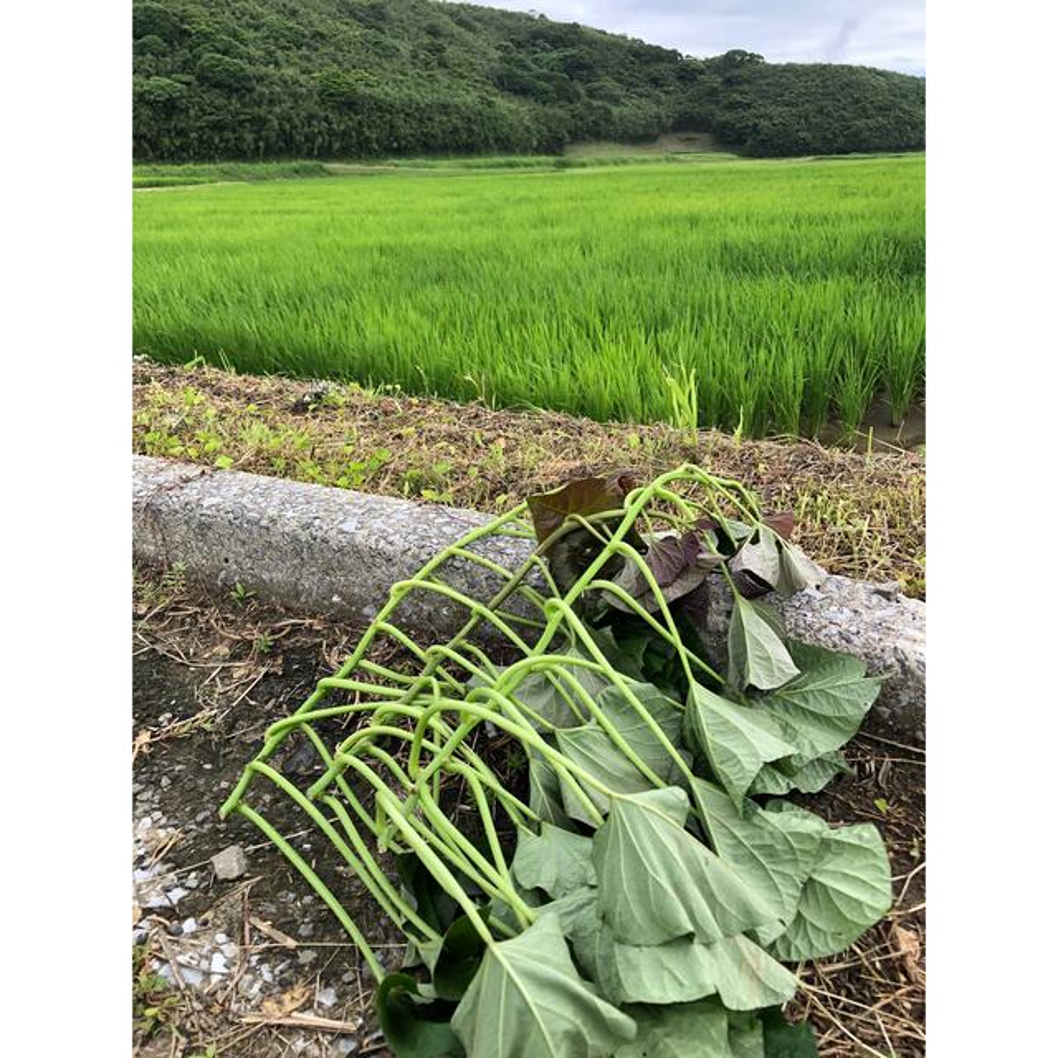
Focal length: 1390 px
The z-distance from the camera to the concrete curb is 139 centimeters.
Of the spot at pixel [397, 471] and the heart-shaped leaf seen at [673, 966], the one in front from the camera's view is the heart-shaped leaf seen at [673, 966].
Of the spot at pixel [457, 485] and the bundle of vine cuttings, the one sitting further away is the spot at pixel [457, 485].
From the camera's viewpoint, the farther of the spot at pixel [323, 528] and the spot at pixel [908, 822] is the spot at pixel [323, 528].
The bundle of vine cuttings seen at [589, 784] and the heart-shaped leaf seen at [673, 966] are 14 centimeters apart.
